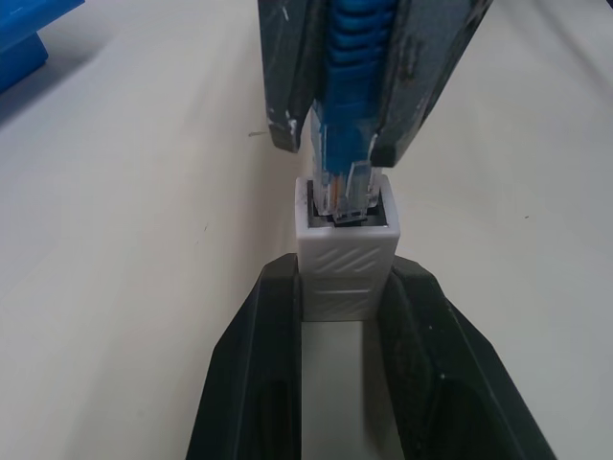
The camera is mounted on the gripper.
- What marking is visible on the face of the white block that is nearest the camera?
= Raised diagonal lines
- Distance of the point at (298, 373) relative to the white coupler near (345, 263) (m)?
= 0.024
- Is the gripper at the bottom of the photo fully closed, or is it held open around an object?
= The gripper is held partly open around a white object.
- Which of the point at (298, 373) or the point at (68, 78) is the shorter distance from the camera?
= point at (298, 373)
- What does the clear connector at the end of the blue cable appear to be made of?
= Transparent plastic
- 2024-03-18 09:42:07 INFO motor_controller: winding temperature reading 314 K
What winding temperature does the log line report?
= 314 K
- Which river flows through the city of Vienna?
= The Danube
